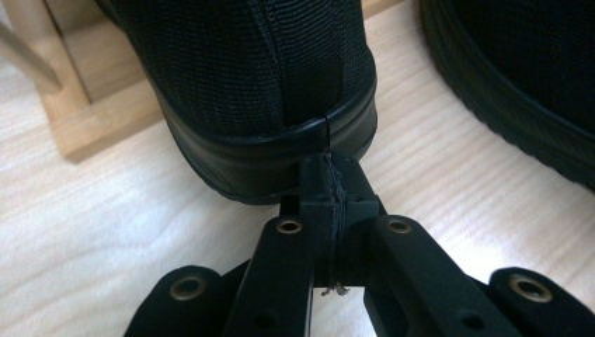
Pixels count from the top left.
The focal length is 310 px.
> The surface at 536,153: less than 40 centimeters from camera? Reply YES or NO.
YES.
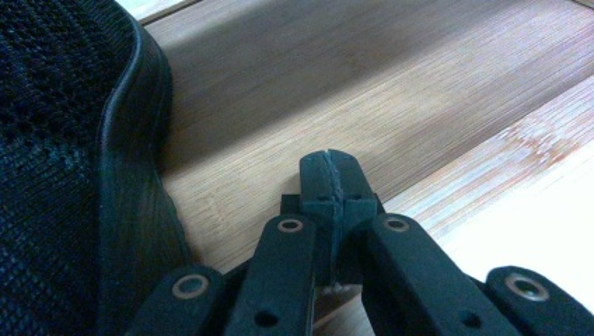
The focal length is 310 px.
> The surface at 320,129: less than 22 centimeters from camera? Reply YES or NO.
YES.
